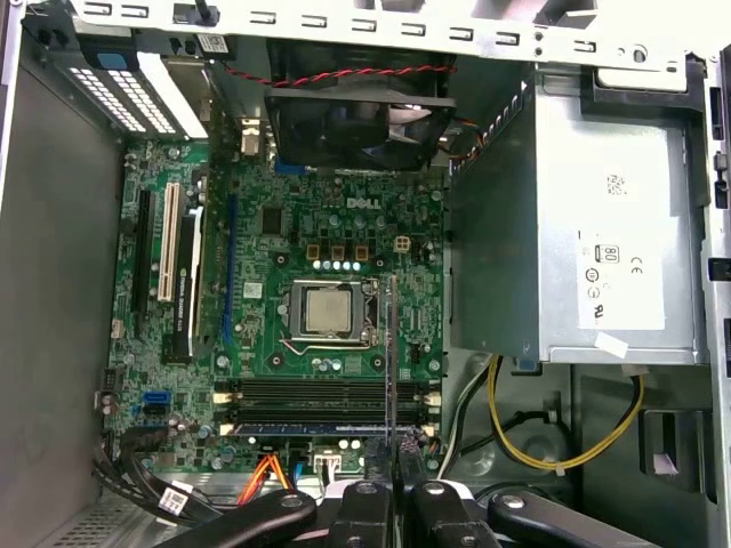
(1) pos of the black fan relative to cam, x right, y down, z forward, in mm
Solution: (8, -83, 246)
(2) What translation vector, in mm, points from the camera to the cpu socket? Axes: x right, y down, z forward.
Solution: (-22, 24, 334)
(3) where is the white sticker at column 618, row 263 relative to the camera? answer as x, y, z in mm, using x right, y down, z forward.
Solution: (120, -8, 212)
